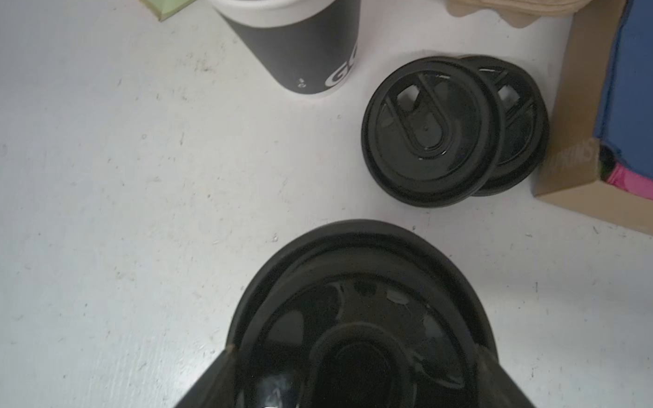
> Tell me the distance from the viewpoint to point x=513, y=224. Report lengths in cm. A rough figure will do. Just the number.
20
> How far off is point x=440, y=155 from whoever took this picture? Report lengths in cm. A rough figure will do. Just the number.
18
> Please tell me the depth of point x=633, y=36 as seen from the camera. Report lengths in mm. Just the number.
140
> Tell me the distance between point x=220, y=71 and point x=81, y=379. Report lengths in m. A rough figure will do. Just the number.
0.22
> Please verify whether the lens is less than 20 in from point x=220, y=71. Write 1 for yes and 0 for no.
1
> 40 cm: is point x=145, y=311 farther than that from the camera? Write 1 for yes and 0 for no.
0
